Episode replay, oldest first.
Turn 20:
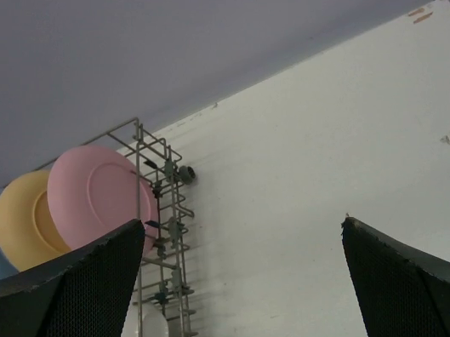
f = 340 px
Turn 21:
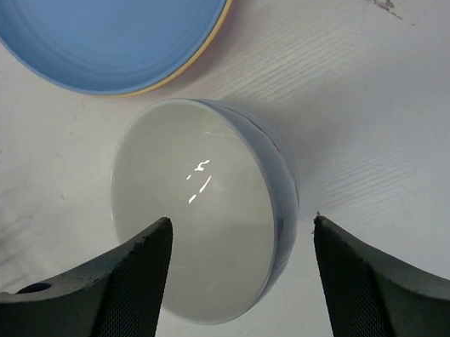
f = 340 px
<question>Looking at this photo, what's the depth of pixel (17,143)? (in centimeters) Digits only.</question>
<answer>32.0</answer>
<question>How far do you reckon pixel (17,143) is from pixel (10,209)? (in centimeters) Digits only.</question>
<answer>6.9</answer>
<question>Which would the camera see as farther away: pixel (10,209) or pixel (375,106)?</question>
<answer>pixel (10,209)</answer>
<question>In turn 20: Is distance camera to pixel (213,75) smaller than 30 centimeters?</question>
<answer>No.</answer>
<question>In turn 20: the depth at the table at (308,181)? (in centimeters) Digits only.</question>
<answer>51.0</answer>
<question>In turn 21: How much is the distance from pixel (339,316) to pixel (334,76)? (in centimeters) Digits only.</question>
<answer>19.0</answer>
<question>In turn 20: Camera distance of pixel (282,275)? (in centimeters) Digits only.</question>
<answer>46.9</answer>
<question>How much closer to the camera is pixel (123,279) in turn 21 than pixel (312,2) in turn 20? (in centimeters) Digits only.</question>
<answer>46.1</answer>
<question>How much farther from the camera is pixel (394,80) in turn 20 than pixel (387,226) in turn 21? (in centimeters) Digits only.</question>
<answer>24.3</answer>
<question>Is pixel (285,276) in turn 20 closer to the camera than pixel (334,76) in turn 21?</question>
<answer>No.</answer>
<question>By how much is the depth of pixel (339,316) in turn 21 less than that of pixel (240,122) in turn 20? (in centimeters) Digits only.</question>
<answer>52.1</answer>
